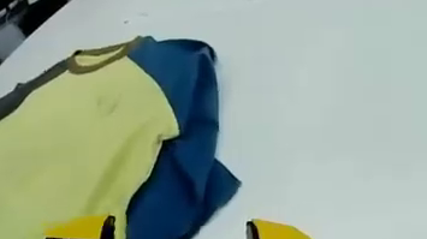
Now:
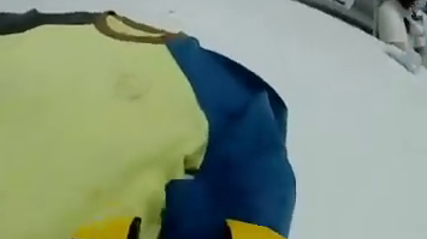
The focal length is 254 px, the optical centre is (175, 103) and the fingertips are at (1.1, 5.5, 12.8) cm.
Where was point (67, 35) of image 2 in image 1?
[52, 90]
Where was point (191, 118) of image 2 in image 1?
[157, 103]
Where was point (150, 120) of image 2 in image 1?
[129, 123]
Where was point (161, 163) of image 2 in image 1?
[143, 151]
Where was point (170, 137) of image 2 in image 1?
[144, 126]
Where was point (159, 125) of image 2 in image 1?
[135, 123]
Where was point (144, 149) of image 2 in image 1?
[129, 146]
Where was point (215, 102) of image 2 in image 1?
[175, 82]
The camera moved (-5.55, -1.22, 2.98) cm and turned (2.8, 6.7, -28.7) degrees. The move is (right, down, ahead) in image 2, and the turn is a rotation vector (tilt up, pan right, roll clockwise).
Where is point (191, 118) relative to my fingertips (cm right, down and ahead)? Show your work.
Same point in image 1: (157, 103)
Lens distortion: small
Without the rotation = (157, 103) rotated by (-2.8, -6.7, 28.7) degrees = (127, 99)
Shift in x = 127 − 191 = -64 px
Pixels from centre = 127 − 175 = -48 px
Depth = (focal length × move right − pixels from centre × move ahead) ÷ shift = (254 × (-5.55) − (-48) × 2.98) ÷ (-64) = (-1409.7 − (-143.04)) ÷ (-64) = -1266.66 ÷ (-64) = 19.8 cm
Right of the camera = (x − centre x) × depth ÷ focal length = (191 − 175) × 19.8 ÷ 254 = 1.2 cm
Down from the camera = (y − centre y) × depth ÷ focal length = (118 − 103) × 19.8 ÷ 254 = 1.2 cm
From the fingertips = (right, down, depth) − fingertips = (1.2, 1.2, 19.8) − (1.1, 5.5, 12.8) = (0.1, -4.3, 7.0) cm
Between the fingers? no
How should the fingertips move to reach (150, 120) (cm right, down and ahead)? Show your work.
Same point in image 1: (129, 123)
Lens distortion: small
Without the rotation = (129, 123) rotated by (-2.8, -6.7, 28.7) degrees = (91, 103)
Shift in x = 91 − 150 = -59 px
Pixels from centre = 91 − 175 = -84 px
Depth = (focal length × move right − pixels from centre × move ahead) ÷ shift = (254 × (-5.55) − (-84) × 2.98) ÷ (-59) = (-1409.7 − (-250.32)) ÷ (-59) = -1159.38 ÷ (-59) = 19.7 cm
Right of the camera = (x − centre x) × depth ÷ focal length = (150 − 175) × 19.7 ÷ 254 = -1.9 cm
Down from the camera = (y − centre y) × depth ÷ focal length = (120 − 103) × 19.7 ÷ 254 = 1.3 cm
From the fingertips = (right, down, depth) − fingertips = (-1.9, 1.3, 19.7) − (1.1, 5.5, 12.8) = (-3.0, -4.2, 6.9) cm
Between the fingers? no
